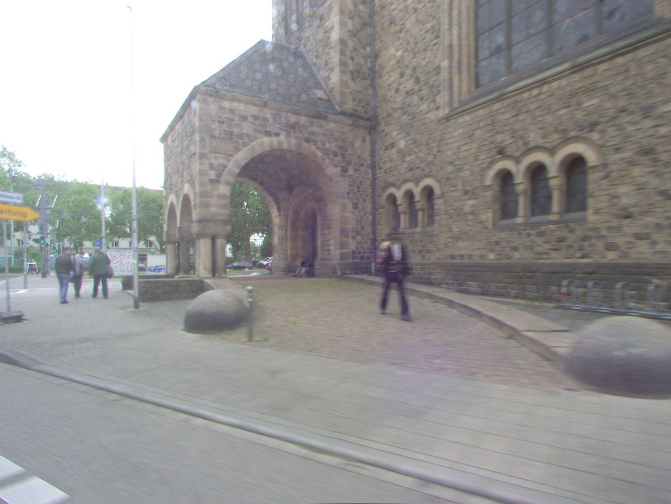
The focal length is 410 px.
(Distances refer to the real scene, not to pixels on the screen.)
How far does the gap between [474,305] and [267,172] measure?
13344 mm

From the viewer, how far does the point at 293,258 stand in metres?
20.8

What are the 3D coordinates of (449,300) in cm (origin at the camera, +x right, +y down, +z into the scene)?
(273, 111, 974)

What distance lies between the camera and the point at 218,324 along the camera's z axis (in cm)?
796

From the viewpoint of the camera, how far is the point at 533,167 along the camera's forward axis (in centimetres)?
1136

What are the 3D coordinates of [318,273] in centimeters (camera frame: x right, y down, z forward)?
(-73, 91, 1797)

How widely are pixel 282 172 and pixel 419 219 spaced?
7063 mm

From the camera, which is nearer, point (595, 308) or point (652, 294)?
point (652, 294)

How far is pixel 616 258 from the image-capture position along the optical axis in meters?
9.27

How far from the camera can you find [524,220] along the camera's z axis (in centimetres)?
1146

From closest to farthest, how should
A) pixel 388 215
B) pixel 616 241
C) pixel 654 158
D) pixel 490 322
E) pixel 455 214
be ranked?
pixel 490 322 < pixel 654 158 < pixel 616 241 < pixel 455 214 < pixel 388 215

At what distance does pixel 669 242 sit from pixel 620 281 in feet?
4.04

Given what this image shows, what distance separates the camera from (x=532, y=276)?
10.9 m

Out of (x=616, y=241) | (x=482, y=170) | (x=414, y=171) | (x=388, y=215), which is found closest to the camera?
(x=616, y=241)

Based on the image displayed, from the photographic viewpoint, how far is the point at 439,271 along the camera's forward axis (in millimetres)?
14082

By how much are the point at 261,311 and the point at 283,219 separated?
12154 millimetres

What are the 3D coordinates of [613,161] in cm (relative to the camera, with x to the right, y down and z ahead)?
(654, -205, 937)

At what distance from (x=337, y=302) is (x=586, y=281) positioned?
6.23 meters

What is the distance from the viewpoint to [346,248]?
54.8 feet

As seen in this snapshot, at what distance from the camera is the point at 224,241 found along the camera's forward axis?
14.3 metres

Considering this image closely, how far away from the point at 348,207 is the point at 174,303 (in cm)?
758

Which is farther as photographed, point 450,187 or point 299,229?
point 299,229
